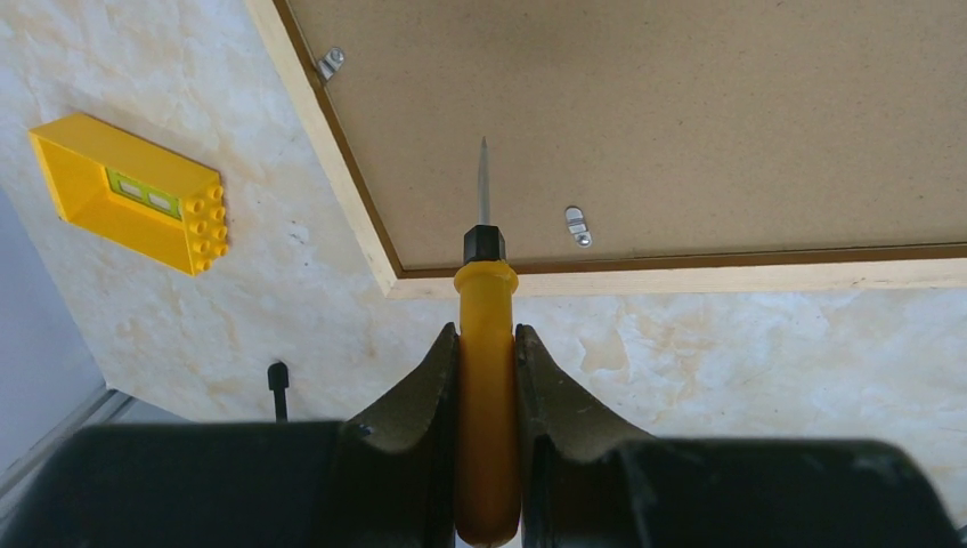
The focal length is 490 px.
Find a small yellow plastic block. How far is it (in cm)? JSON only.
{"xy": [139, 216], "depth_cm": 32.6}
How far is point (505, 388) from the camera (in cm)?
12.0
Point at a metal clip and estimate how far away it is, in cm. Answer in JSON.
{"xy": [578, 231], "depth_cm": 23.6}
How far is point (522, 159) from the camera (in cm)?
22.3
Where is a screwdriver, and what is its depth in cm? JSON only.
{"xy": [485, 280], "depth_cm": 14.2}
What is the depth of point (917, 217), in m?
0.190
